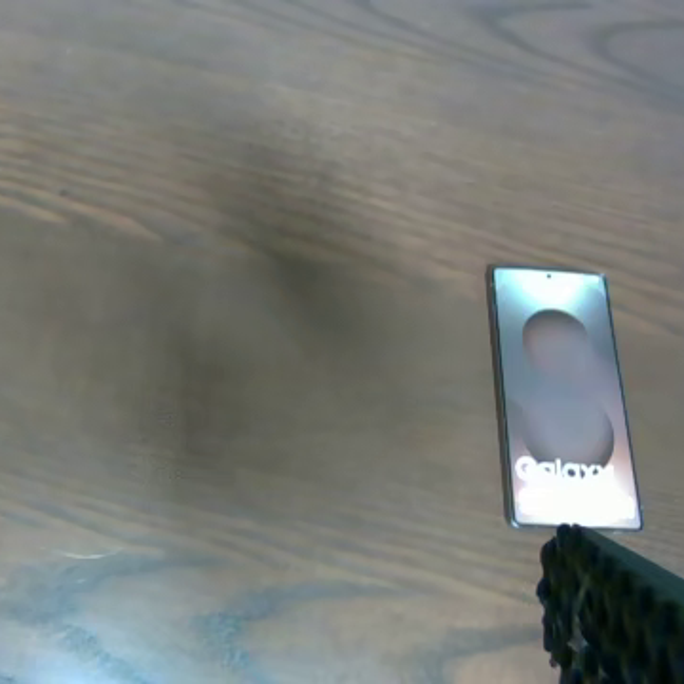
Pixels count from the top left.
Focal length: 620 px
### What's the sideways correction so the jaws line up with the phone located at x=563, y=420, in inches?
7.4 in right.

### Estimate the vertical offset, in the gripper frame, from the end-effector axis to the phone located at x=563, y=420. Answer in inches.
5.3 in down.

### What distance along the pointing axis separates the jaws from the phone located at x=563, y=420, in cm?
Approx. 24.5 cm.

